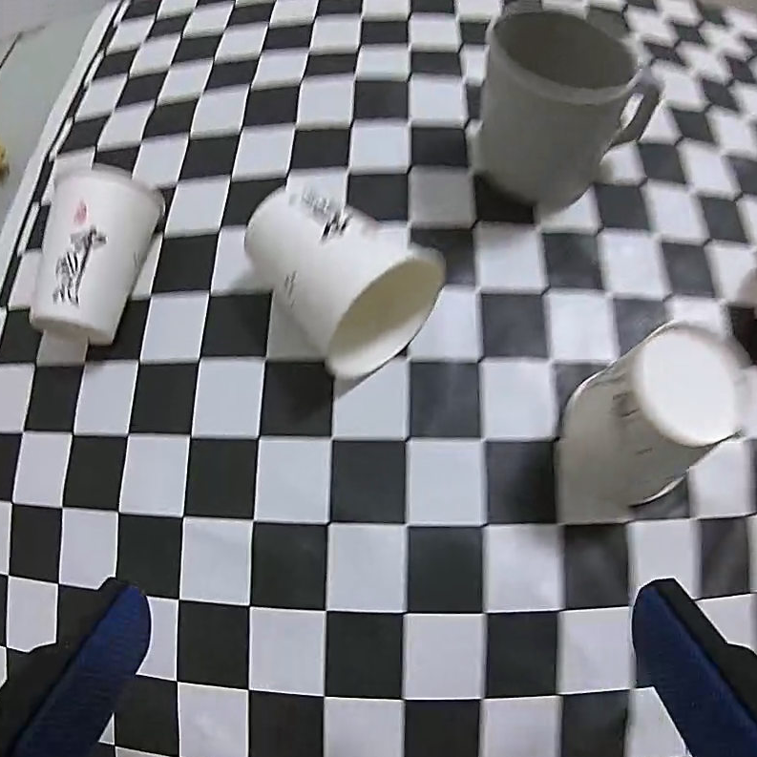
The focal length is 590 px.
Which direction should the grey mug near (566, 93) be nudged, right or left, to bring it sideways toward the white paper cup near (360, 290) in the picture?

Left.

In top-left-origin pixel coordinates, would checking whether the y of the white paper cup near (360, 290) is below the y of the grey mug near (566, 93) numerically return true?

No.

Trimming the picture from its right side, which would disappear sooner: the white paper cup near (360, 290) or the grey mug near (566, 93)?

The grey mug.

